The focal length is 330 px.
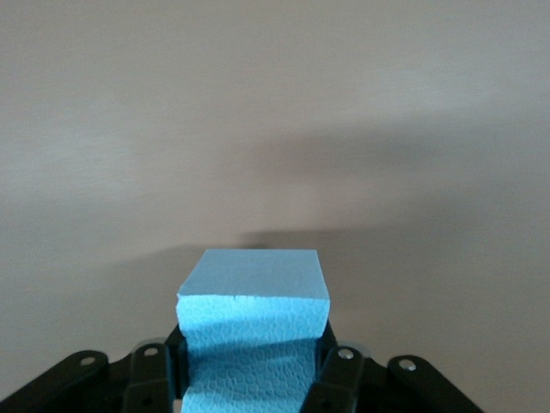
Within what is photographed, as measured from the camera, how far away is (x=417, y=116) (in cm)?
22.4

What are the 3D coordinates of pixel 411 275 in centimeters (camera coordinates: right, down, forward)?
(9.7, 4.7, 24.0)

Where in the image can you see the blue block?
[255,323]

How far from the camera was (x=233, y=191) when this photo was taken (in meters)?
0.223

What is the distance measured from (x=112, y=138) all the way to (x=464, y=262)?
0.849ft

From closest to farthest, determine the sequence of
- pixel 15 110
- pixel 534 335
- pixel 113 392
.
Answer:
pixel 113 392 → pixel 15 110 → pixel 534 335

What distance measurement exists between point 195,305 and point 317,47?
17.7 cm

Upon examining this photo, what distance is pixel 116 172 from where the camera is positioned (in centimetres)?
21.5

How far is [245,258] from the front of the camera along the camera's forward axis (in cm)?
15.5

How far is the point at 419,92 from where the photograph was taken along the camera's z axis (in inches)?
8.74

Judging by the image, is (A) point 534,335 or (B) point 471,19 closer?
(B) point 471,19

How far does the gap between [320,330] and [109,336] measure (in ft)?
0.584

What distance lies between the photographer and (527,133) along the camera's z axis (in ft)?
0.758

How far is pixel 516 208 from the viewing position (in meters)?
0.239

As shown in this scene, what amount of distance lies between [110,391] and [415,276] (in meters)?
0.205

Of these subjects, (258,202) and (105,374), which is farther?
(258,202)

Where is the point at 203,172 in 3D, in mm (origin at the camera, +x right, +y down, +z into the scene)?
(-49, -25, 219)

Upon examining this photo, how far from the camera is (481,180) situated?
234 mm
